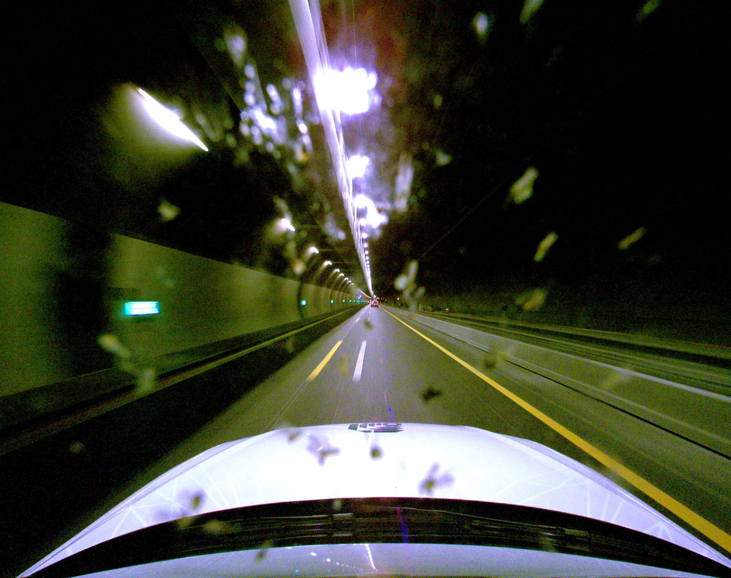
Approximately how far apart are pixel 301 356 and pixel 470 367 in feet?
15.0

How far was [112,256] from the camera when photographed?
7523 millimetres

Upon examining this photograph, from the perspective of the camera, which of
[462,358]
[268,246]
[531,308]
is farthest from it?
[531,308]

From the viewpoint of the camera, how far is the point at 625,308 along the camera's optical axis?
1376 cm

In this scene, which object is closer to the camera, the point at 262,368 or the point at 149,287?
the point at 262,368

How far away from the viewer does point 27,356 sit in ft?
18.3

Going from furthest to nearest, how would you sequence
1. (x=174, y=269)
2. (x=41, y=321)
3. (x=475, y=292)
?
(x=475, y=292) > (x=174, y=269) > (x=41, y=321)

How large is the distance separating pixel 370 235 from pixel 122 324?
987 inches

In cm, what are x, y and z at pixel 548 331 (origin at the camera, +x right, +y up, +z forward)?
(832, -191, 1457)

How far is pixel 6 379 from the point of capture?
204 inches

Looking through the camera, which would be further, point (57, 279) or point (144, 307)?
point (144, 307)

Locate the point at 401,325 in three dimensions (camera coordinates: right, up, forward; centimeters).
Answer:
(218, -218, 1963)

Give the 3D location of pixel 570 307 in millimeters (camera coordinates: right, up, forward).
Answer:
(11231, -986, 17576)

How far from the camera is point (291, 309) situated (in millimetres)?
23801

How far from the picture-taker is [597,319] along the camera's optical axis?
50.5 ft

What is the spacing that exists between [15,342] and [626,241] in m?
18.2

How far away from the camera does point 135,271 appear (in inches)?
327

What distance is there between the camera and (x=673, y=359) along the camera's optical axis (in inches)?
300

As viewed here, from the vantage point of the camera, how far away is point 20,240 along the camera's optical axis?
5.59 meters

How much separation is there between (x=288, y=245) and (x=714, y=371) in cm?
1735

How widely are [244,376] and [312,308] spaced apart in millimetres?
25471

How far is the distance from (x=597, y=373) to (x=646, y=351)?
5871mm

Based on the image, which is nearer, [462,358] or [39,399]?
[39,399]
